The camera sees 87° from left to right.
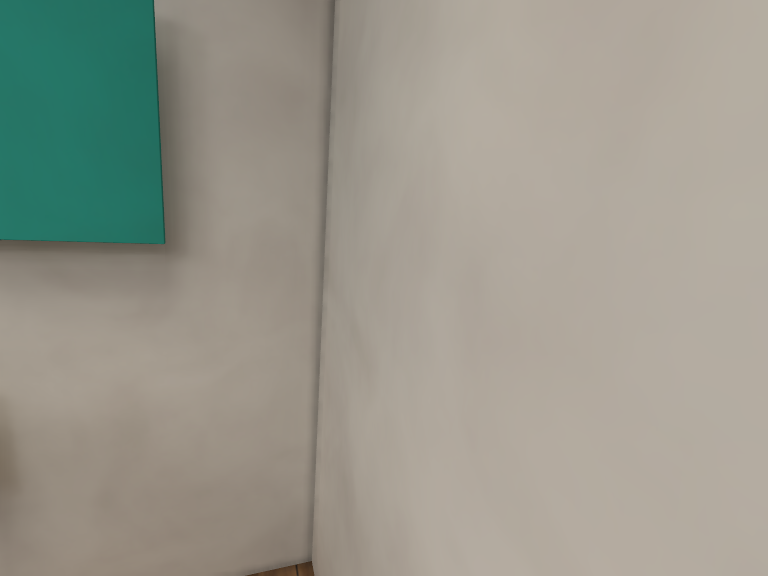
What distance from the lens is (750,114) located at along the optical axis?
213 millimetres

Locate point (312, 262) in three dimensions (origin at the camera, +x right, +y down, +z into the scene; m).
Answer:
(-0.232, -0.083, 1.323)

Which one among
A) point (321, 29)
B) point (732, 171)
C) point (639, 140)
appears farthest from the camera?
point (321, 29)

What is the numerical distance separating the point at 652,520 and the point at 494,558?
0.733 feet

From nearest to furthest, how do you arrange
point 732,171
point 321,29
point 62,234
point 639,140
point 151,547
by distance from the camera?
point 732,171, point 639,140, point 62,234, point 321,29, point 151,547

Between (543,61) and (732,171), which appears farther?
(543,61)

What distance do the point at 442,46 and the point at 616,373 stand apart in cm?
46.5

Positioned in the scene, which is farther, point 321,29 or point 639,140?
point 321,29

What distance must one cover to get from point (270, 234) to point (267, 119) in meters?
0.333

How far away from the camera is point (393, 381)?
723mm

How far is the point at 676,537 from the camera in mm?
251

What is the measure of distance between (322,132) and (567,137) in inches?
40.40

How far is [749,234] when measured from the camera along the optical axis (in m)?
0.214

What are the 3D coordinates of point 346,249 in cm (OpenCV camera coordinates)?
(-9.6, -9.9, 104.7)

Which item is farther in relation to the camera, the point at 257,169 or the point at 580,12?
the point at 257,169

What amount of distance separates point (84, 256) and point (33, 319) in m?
0.221

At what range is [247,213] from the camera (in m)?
1.225

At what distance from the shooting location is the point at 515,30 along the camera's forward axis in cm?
39.6

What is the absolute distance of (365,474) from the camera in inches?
35.11

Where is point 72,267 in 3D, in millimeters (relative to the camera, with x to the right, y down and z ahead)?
(-852, -56, 1115)

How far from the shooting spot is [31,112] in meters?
0.941

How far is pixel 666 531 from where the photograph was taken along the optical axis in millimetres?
257

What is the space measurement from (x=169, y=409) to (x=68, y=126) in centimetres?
83.5
